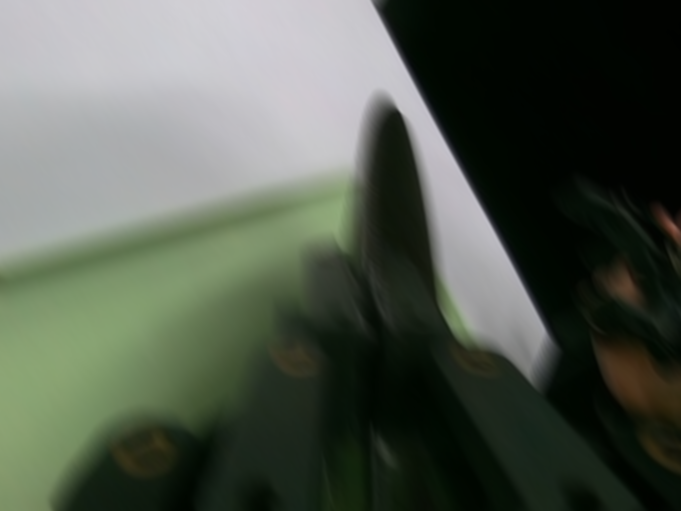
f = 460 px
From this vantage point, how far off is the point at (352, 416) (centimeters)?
8.0 cm.
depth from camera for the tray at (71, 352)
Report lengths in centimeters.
16.0 cm.
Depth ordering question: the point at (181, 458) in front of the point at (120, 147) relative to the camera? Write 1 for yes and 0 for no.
1
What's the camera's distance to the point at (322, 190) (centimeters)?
31.5 cm.
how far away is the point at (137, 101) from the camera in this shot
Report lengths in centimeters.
23.0 cm.
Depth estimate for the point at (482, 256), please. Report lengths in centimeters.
53.1 cm.
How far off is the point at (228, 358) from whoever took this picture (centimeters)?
21.2 cm.
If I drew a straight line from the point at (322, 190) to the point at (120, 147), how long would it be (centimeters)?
13.9 cm.
